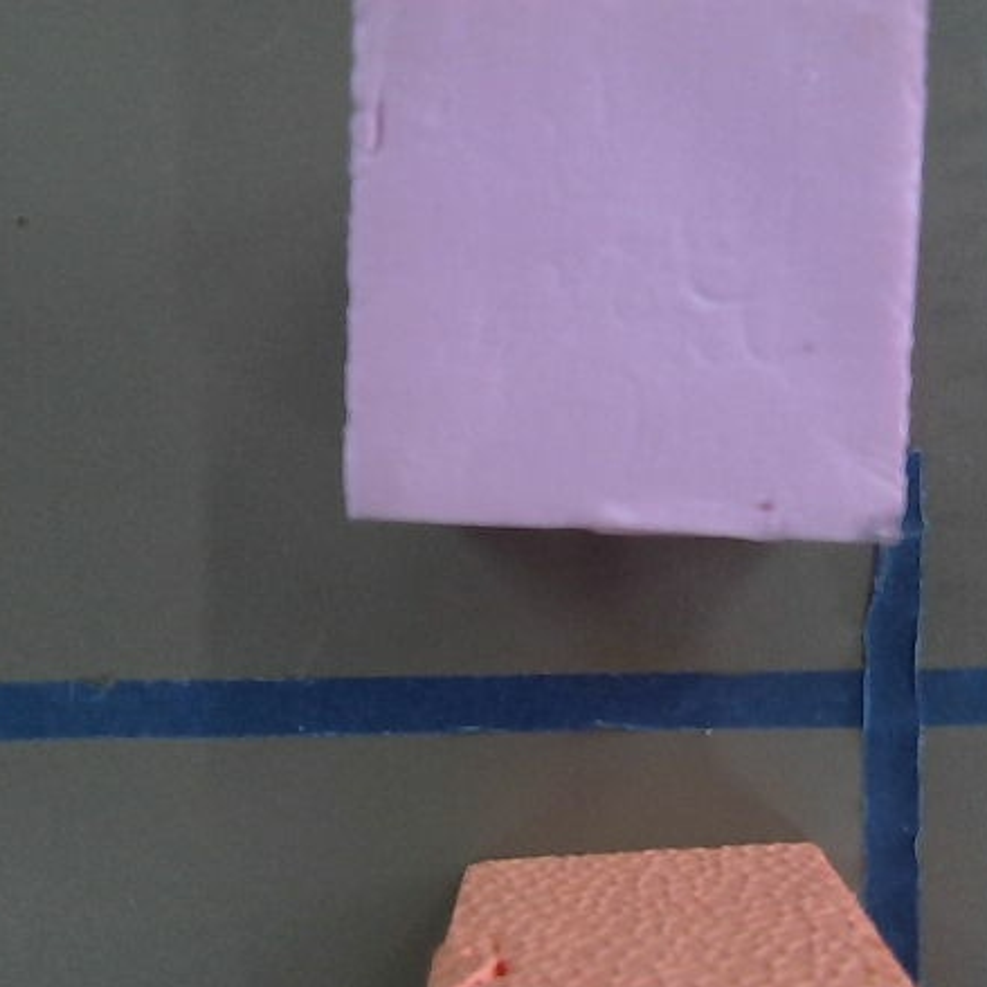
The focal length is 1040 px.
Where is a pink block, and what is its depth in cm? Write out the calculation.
Position in the image: (635, 241)
Edge pixels: (351, 258), (913, 271)
Size in pixels = √((913 - 351)² + (271 - 258)²) = 562 px
Actual size ≈ 6.0 cm
Depth = focal length · actual size / size in pixels = 1040 · 6.0 / 562 = 11.1 cm
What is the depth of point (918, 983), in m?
0.177
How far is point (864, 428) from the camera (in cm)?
11.3
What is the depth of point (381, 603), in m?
0.173
